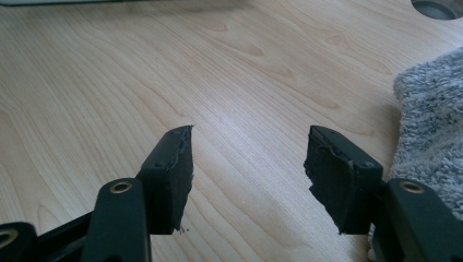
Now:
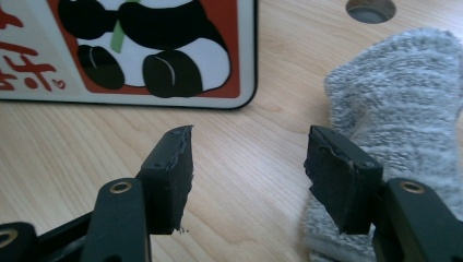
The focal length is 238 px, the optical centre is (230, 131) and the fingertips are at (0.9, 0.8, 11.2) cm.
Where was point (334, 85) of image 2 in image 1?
[413, 86]
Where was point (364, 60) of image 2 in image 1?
[457, 60]
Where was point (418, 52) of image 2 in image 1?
out of view
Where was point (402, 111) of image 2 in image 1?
out of view
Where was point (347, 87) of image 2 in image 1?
[433, 90]
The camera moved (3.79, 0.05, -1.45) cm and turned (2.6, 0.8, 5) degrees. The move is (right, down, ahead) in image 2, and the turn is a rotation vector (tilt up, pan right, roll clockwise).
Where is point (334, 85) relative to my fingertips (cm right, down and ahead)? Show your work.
Same point in image 1: (413, 86)
Lens distortion: small
Without the rotation = (413, 86) rotated by (-2.6, -0.8, -5) degrees = (402, 82)
Parallax in x = 402 − 334 = 68 px
Pixels from centre = 402 − 230 = 172 px
Depth = (focal length × move right − pixels from centre × move ahead) ÷ parallax = (238 × 3.79 − 172 × (-1.45)) ÷ 68 = (902.02 − (-249.4)) ÷ 68 = 1151.42 ÷ 68 = 16.9 cm
Right of the camera = (x − centre x) × depth ÷ focal length = (334 − 230) × 16.9 ÷ 238 = 7.4 cm
Down from the camera = (y − centre y) × depth ÷ focal length = (85 − 131) × 16.9 ÷ 238 = -3.3 cm
From the fingertips = (right, down, depth) − fingertips = (7.4, -3.3, 16.9) − (0.9, 0.8, 11.2) = (6.5, -4.1, 5.7) cm
Would the fingertips close on that exact spot? no
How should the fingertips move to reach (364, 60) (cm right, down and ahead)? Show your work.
Same point in image 1: (457, 60)
Lens distortion: small
Without the rotation = (457, 60) rotated by (-2.6, -0.8, -5) degrees = (441, 54)
Parallax in x = 441 − 364 = 77 px
Pixels from centre = 441 − 230 = 211 px
Depth = (focal length × move right − pixels from centre × move ahead) ÷ parallax = (238 × 3.79 − 211 × (-1.45)) ÷ 77 = (902.02 − (-305.95)) ÷ 77 = 1207.97 ÷ 77 = 15.7 cm
Right of the camera = (x − centre x) × depth ÷ focal length = (364 − 230) × 15.7 ÷ 238 = 8.8 cm
Down from the camera = (y − centre y) × depth ÷ focal length = (60 − 131) × 15.7 ÷ 238 = -4.7 cm
From the fingertips = (right, down, depth) − fingertips = (8.8, -4.7, 15.7) − (0.9, 0.8, 11.2) = (7.9, -5.5, 4.5) cm
Would the fingertips close on that exact spot? no
